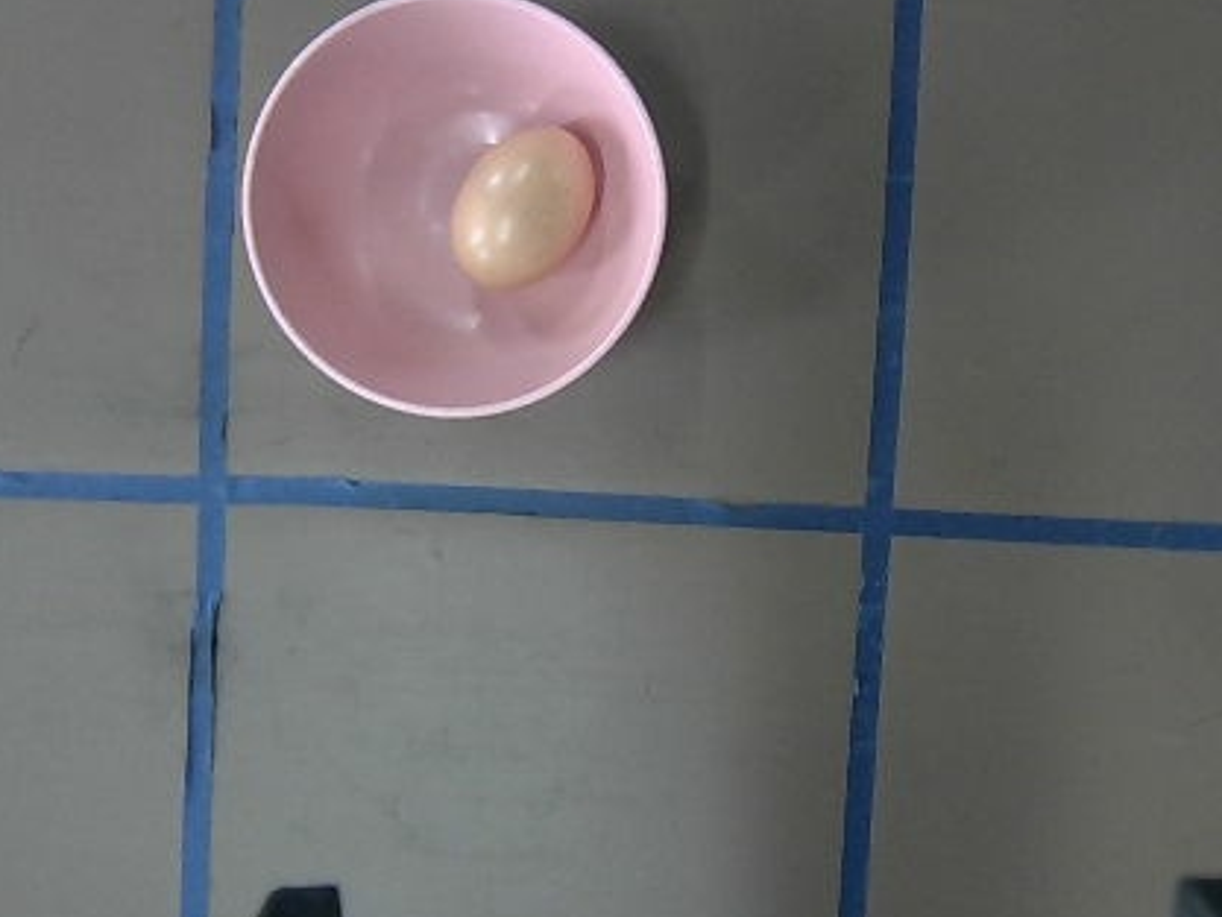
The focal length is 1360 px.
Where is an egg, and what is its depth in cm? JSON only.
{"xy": [528, 194], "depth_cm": 46.2}
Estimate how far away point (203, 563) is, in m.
0.492
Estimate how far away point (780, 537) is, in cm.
48.6
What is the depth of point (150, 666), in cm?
49.4
